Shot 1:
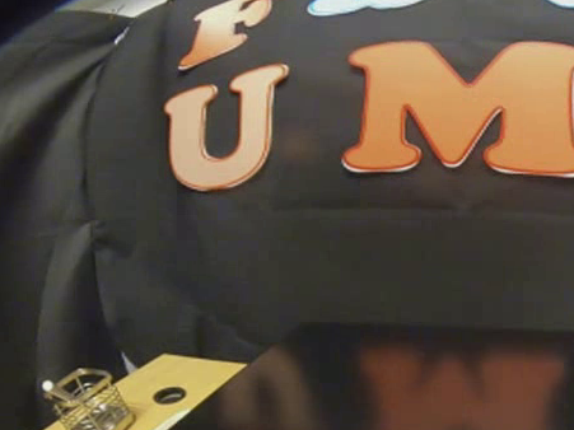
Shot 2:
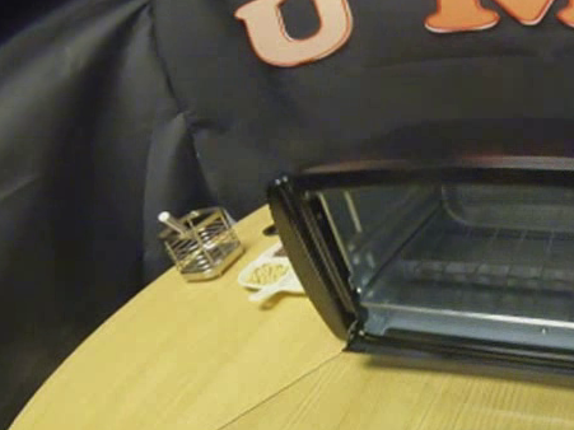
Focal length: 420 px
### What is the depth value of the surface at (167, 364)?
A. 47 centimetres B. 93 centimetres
A.

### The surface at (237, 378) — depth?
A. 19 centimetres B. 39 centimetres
B.

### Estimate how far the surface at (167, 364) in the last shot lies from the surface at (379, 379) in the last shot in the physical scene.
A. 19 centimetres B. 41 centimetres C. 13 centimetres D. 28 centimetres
D.

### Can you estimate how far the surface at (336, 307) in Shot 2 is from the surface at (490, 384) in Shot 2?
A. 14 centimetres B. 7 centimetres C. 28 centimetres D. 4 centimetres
A.

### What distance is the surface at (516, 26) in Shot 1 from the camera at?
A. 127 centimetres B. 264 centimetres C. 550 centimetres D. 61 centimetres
D.

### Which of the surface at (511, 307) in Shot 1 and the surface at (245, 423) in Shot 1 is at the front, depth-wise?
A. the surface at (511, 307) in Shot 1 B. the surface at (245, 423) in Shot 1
B.

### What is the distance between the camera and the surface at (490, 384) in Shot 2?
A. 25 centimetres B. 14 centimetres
A.

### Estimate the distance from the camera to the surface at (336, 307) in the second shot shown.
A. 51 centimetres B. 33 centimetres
B.

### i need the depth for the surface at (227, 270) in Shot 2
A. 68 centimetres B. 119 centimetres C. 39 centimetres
A.

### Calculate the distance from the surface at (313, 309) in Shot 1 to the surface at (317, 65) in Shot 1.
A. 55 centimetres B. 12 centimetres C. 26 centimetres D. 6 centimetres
A.

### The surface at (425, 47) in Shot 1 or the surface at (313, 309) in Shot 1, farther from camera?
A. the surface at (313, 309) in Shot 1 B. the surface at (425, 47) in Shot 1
A.

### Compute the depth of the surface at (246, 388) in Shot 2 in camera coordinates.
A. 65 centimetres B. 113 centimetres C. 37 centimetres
C.

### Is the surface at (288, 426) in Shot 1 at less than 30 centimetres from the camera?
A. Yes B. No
A.

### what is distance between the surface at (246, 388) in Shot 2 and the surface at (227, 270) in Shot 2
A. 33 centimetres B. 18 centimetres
A.

